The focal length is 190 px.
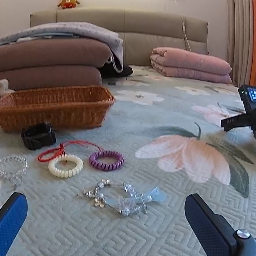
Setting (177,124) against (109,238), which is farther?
(177,124)

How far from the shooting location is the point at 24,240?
0.482 ft

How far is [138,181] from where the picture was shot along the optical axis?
260 millimetres

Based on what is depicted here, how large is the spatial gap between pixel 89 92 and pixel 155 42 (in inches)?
59.03

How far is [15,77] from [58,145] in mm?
559

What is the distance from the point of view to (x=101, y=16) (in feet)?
5.220

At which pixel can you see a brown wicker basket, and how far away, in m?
(51,109), 0.339 m

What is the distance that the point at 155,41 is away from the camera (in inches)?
68.80

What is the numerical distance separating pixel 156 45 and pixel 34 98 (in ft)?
5.177

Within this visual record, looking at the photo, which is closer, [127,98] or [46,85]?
[127,98]

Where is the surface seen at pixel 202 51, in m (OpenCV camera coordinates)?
(0.850, -0.851, 1.858)

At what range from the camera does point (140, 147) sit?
1.131 ft

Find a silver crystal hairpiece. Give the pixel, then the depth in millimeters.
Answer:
[123,197], 225 millimeters

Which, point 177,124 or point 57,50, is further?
point 57,50

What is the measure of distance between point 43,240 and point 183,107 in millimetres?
565

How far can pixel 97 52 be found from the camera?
75.5 centimetres

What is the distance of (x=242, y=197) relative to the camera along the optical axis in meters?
0.227

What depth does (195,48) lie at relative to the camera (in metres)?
1.833

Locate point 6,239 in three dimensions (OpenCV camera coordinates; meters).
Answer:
(-0.059, 0.055, 0.066)
